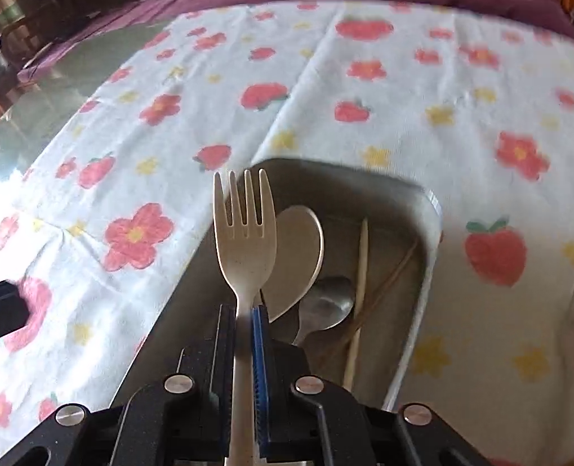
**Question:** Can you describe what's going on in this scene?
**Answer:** A black gripper is holding a cream fork upright above a grey tray that contains spoons and thin sticks. The tray sits on a white cloth printed with red and pink flowers, strawberries and small yellow flowers.

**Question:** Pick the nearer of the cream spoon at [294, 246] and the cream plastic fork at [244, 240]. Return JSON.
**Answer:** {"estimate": "cream plastic fork"}

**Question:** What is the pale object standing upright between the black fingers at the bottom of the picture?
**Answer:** It is a cream-coloured fork.

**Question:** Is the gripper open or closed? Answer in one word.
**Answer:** Closed

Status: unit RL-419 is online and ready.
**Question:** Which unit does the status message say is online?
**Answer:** RL-419

